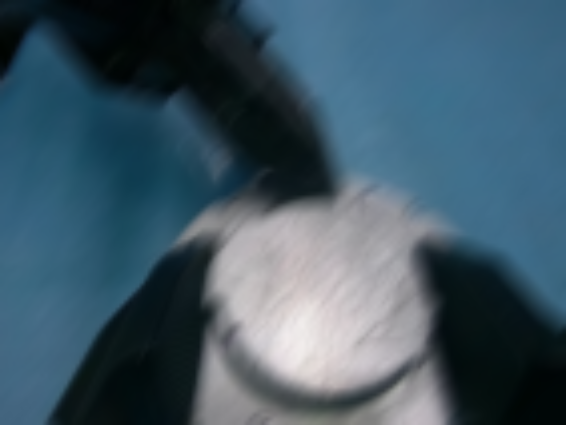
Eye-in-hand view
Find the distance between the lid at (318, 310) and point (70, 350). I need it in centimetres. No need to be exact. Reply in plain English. Close to 9 centimeters.
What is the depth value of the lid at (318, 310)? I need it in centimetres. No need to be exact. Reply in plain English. The camera is 8 centimeters from the lid at (318, 310).
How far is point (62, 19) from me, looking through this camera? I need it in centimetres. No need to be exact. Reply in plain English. 9 centimeters or so.
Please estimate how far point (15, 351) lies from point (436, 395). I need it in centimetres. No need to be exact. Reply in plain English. Somewhere around 13 centimeters.
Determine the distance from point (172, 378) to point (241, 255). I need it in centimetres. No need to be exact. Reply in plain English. Somewhere around 4 centimeters.
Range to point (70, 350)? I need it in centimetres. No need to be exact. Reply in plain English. That's 11 centimeters.
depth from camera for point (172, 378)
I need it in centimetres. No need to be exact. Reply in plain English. About 7 centimeters.
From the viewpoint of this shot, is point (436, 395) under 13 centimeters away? Yes.
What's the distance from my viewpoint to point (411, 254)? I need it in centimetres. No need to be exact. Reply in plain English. Estimated at 9 centimeters.
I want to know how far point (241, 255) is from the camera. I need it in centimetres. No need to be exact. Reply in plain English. The camera is 9 centimeters from point (241, 255).
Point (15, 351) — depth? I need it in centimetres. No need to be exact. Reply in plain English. I'd say 11 centimeters.
